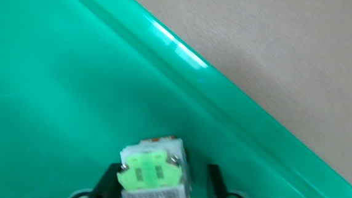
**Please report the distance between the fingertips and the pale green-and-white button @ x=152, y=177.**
roughly 3.9 cm

